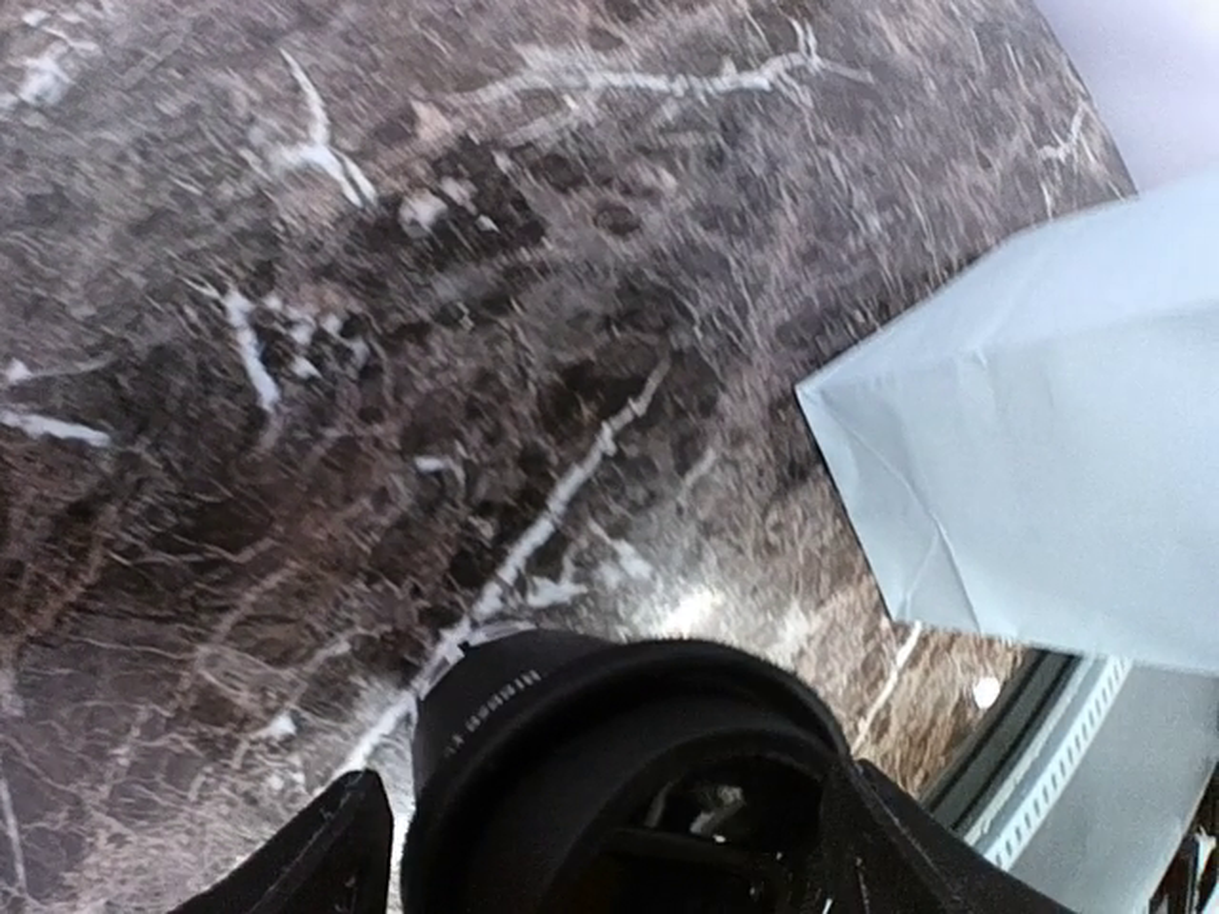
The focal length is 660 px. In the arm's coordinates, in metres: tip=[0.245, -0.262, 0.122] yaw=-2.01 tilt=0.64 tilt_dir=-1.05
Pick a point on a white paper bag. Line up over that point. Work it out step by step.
White paper bag: pixel (1018, 438)
Spot straight below the gripper: (609, 806)
Gap right in the picture ≈ 0.135 m
Gap up in the picture ≈ 0.065 m
Picture right, in the arm's axes = (cos(yaw), sin(yaw)) = (cos(-2.01), sin(-2.01)) = (-0.425, -0.905)
Picture up, in the arm's axes = (-sin(yaw), cos(yaw)) = (0.905, -0.425)
Move = gap right · picture right + gap up · picture up = 0.135 · (-0.425, -0.905) + 0.065 · (0.905, -0.425) = (0.001, -0.150) m
New position = tip + move = (0.245, -0.262) + (0.001, -0.150) = (0.246, -0.412) m
Length of the move = √(0.001² + (-0.150)²) = 0.150 m
Lined up to begin with (within 0.02 m)? 0.150 ≥ 0.02, so no
